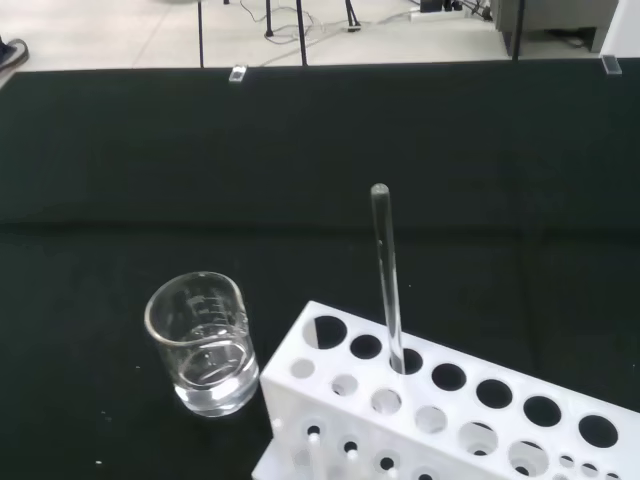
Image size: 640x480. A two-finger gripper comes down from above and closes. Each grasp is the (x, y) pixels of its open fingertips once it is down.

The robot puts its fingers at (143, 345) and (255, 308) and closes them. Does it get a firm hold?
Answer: Yes

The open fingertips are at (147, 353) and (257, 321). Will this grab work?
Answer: Yes

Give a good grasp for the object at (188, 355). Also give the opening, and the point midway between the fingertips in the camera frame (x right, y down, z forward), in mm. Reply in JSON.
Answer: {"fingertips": [[141, 356], [260, 311]], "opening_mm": 90, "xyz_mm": [-88, 68, 448]}

